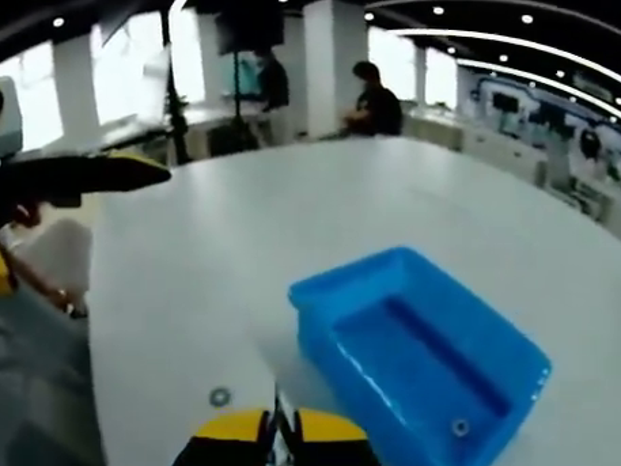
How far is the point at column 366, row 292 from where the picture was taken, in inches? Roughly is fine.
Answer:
About 9 in.
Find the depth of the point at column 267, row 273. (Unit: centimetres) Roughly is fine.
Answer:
It's roughly 30 cm from the lens.
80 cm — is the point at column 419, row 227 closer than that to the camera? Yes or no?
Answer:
Yes.
